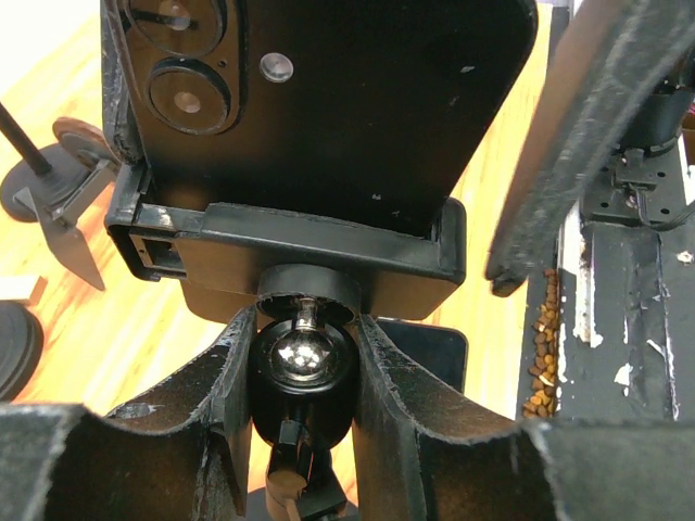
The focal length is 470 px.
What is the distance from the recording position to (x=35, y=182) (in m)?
0.47

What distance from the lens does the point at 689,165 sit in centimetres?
41.1

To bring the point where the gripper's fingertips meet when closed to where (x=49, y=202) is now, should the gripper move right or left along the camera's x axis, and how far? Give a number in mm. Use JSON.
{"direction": "left", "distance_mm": 288}

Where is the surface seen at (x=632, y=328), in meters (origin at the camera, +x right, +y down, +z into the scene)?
(0.188, 0.045, 0.324)

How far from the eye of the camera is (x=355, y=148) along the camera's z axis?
0.10 meters

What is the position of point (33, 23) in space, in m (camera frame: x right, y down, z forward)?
(-0.471, -0.356, 0.666)

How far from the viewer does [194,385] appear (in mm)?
83

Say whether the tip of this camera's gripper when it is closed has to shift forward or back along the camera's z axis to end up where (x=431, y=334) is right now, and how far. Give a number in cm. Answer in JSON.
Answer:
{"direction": "forward", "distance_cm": 17.8}

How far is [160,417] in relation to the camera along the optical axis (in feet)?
0.22

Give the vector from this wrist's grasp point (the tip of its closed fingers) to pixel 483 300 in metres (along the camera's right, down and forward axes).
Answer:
(0.111, 0.010, 0.201)

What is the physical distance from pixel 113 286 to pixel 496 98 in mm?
389

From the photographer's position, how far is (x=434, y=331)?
328 millimetres

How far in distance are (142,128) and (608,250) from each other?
1.178 ft

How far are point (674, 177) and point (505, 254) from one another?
1.244ft

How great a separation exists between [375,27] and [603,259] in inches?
13.34

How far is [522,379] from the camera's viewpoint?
0.32 meters

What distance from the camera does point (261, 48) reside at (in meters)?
0.08

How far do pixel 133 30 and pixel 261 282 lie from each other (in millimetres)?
63

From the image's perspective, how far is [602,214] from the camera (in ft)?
1.24

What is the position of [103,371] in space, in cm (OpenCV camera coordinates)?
(-18.7, 8.6, 34.5)

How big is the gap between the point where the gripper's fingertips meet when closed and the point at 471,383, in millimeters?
197

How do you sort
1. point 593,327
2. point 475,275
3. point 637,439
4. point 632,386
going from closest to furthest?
point 637,439 < point 632,386 < point 593,327 < point 475,275

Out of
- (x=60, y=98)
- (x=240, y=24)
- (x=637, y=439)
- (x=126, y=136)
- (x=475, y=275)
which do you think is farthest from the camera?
(x=60, y=98)

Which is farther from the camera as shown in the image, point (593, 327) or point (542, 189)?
point (593, 327)

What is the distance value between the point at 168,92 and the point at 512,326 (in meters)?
0.30

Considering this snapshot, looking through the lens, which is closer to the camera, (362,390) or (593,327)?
(362,390)

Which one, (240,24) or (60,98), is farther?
(60,98)
